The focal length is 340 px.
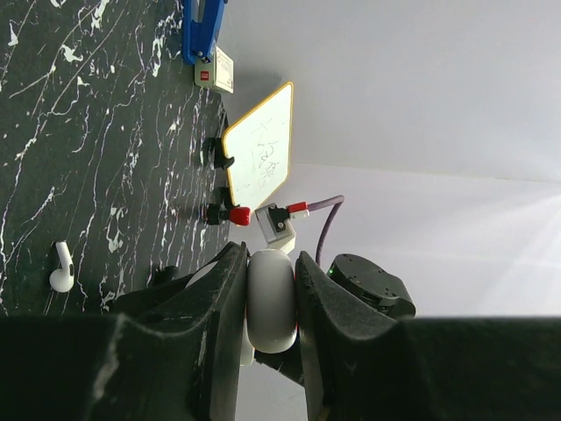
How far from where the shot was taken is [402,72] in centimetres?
65.1

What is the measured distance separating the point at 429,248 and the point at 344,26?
0.576 m

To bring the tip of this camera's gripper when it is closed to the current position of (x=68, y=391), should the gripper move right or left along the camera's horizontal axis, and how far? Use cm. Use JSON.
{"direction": "left", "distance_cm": 1.6}

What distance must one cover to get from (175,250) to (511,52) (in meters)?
0.652

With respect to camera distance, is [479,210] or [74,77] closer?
[74,77]

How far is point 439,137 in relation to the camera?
2.675 feet

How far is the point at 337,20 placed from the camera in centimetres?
55.9

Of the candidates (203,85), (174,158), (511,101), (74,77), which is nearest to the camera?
(74,77)

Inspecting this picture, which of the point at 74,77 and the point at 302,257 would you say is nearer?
the point at 302,257

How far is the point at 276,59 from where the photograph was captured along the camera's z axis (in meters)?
0.649

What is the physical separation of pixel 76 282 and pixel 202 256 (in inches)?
14.49

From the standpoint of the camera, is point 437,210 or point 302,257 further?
point 437,210

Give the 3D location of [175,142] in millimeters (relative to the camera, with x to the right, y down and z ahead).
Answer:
(-127, -91, 444)

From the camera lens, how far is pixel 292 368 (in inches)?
11.17

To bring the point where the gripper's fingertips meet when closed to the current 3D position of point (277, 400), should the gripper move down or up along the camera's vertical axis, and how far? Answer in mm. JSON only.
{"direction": "down", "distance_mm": 398}

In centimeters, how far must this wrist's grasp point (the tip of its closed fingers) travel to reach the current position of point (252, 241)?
74.3

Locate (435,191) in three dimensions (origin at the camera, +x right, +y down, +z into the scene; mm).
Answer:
(443, -58, 938)

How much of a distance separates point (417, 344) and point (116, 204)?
0.308 metres

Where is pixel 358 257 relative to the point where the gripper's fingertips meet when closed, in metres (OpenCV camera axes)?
(0.072, 0.018, 0.137)

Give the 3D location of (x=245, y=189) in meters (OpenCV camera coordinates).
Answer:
(-0.062, -0.052, 0.758)

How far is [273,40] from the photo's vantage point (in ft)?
2.000

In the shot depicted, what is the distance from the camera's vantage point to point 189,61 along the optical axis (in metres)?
0.463

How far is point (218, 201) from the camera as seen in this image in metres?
0.713

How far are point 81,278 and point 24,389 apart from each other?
0.849 feet

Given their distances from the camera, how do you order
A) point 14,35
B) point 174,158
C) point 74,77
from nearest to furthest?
1. point 14,35
2. point 74,77
3. point 174,158

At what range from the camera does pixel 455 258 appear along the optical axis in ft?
2.816

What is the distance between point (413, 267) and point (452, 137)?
1.080ft
